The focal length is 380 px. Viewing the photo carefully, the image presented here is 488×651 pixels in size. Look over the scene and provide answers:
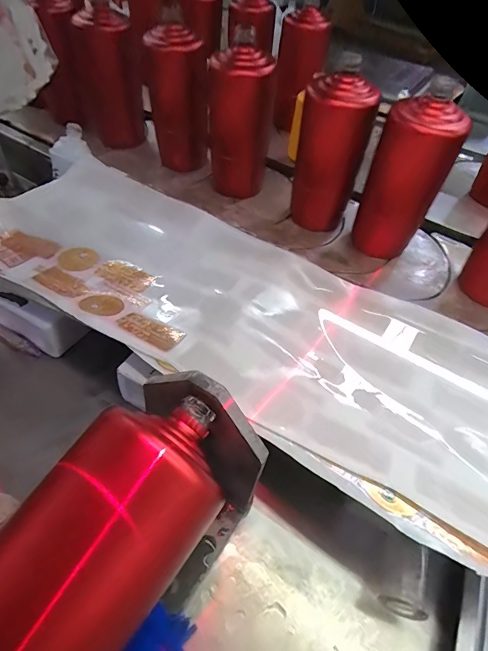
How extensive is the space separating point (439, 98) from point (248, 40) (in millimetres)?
229

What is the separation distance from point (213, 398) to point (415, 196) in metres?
0.361

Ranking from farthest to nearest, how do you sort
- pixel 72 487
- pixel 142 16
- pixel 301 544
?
pixel 142 16 > pixel 301 544 > pixel 72 487

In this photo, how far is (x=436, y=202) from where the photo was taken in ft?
1.825

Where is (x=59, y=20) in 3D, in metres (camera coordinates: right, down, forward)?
(-0.278, -0.460, 0.576)

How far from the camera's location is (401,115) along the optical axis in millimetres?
392

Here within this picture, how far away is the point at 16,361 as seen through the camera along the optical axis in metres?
0.379

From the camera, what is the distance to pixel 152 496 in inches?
7.07

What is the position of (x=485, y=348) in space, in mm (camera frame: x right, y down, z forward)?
(231, 22, 365)

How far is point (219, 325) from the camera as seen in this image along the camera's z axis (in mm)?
351

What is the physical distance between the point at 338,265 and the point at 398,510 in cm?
30.5

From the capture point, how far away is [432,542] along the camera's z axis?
232mm

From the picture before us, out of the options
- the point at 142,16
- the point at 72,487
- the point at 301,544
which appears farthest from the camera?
the point at 142,16

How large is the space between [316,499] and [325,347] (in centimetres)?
13.1

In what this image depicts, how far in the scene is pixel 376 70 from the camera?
80.7cm

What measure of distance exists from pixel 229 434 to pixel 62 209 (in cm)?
35.8

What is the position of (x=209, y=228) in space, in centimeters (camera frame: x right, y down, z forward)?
(-4.2, -11.6, 45.9)

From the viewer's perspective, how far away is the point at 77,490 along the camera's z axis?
175 mm

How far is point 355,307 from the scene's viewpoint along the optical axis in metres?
0.388

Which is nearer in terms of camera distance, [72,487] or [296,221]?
[72,487]

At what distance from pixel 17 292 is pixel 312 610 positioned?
0.359m

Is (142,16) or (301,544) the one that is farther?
(142,16)

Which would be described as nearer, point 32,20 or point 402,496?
point 402,496
